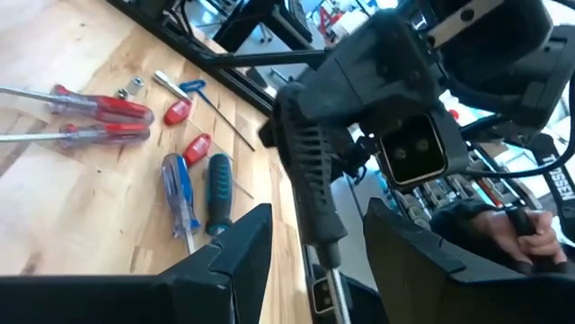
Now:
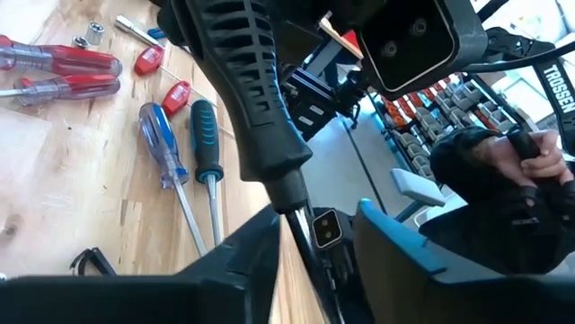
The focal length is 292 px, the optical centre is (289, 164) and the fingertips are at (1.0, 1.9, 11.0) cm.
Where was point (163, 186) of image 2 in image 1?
[175, 236]
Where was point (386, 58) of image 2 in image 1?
[397, 159]
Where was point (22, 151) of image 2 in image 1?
[54, 190]
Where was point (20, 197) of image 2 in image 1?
[44, 235]
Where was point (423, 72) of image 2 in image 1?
[423, 175]
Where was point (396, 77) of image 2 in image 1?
[404, 174]
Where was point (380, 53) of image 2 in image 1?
[393, 155]
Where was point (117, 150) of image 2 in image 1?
[137, 196]
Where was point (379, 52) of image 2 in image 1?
[393, 154]
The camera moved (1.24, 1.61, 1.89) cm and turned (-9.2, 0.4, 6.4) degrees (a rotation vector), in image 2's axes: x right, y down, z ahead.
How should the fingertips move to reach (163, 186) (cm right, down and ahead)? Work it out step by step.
Match in image 1: (175, 236)
Lens distortion: small
With the camera's turn undone = (175, 236) rotated by (9.2, -0.4, -6.4) degrees = (182, 200)
Disparity in x = 182 - 163 = 19 px
Pixels from centre = 182 - 289 = -107 px
Depth = (focal length × move right - pixels from centre × move ahead) / disparity = (292 × 1.24 - (-107) × 1.89) / 19 = (362.08 - (-202.23)) / 19 = 564.31 / 19 = 29.7 cm
Right of the camera = (x - centre x) × depth / focal length = (163 - 289) × 29.7 / 292 = -12.8 cm
Down from the camera = (y - centre y) × depth / focal length = (186 - 164) × 29.7 / 292 = 2.2 cm
Offset = (right, down, depth) - fingertips = (-12.8, 2.2, 29.7) - (1.0, 1.9, 11.0) = (-13.8, 0.3, 18.7) cm
Between the fingers? no
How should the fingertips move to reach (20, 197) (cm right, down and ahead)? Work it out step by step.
Match in image 1: (44, 235)
Lens distortion: small
With the camera's turn undone = (44, 235) rotated by (9.2, -0.4, -6.4) degrees = (55, 213)
Disparity in x = 55 - 20 = 35 px
Pixels from centre = 55 - 289 = -234 px
Depth = (focal length × move right - pixels from centre × move ahead) / disparity = (292 × 1.24 - (-234) × 1.89) / 35 = (362.08 - (-442.26)) / 35 = 804.34 / 35 = 23.0 cm
Right of the camera ≈ -21.5 cm
Down from the camera ≈ 2.6 cm
Offset = (right, down, depth) - fingertips = (-21.5, 2.6, 23.0) - (1.0, 1.9, 11.0) = (-22.5, 0.7, 12.0) cm
Between the fingers? no
